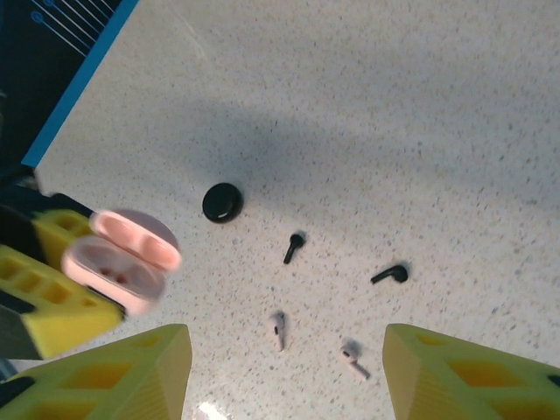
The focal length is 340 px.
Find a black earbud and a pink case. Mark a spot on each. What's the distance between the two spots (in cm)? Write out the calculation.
Black earbud: pixel (397, 271), depth ≈ 29.8 cm
Pink case: pixel (123, 262), depth ≈ 17.2 cm
Gap across the image ≈ 18.3 cm
Depth gap = 29.8 - 17.2 = 12.6 cm
Distance = √(gap across the image² + depth gap²) = √(18.3² + 12.6²) = 22.2 cm
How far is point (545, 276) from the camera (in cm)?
26.4
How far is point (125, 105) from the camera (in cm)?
56.0
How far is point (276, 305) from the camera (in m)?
0.343
